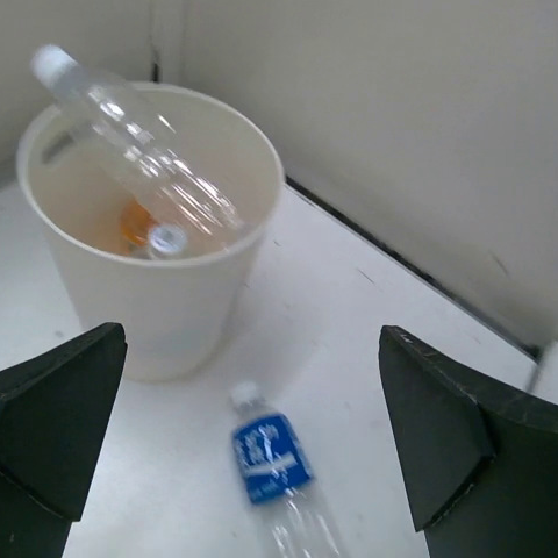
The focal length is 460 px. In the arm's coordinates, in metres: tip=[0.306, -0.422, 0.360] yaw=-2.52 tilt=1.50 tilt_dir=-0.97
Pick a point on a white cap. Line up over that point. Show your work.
White cap: pixel (50, 63)
Spot straight below the gripper: (170, 507)
Gap right in the image ≈ -0.143 m
Gap up in the image ≈ 0.265 m
Image right, in the arm's axes = (cos(yaw), sin(yaw)) = (cos(-2.52), sin(-2.52)) = (-0.813, -0.582)
Image up, in the arm's axes = (-sin(yaw), cos(yaw)) = (0.582, -0.813)
Move = gap right × image right + gap up × image up = -0.143 × (-0.813, -0.582) + 0.265 × (0.582, -0.813) = (0.270, -0.132) m
New position = tip + move = (0.306, -0.422) + (0.270, -0.132) = (0.576, -0.554) m
Length of the move = √(0.270² + (-0.132)²) = 0.301 m
Lined up before the move (within 0.02 m)? 0.301 ≥ 0.02, so no
